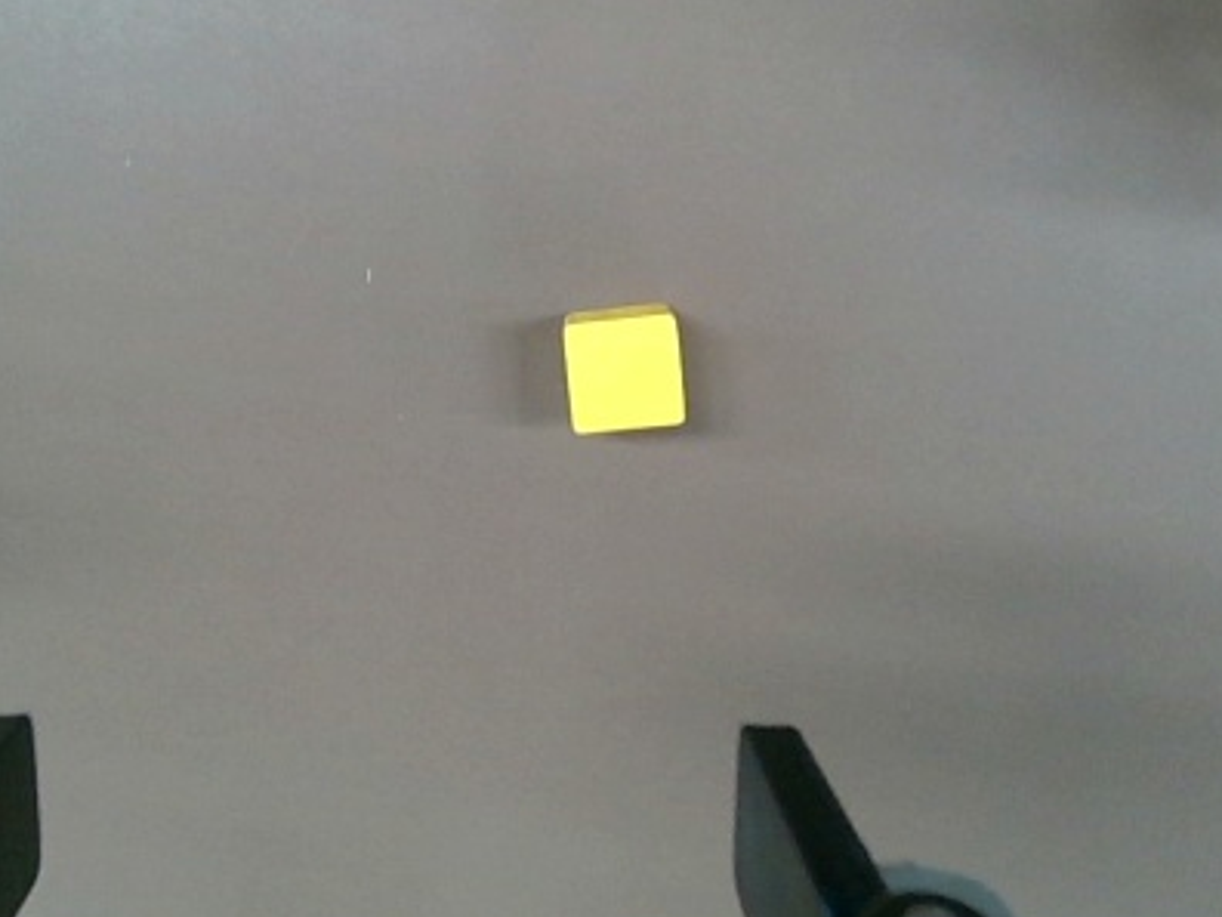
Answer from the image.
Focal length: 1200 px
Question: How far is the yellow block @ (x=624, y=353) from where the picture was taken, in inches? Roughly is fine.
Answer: 21 inches

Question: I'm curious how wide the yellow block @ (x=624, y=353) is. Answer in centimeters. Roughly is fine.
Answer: 5 centimeters

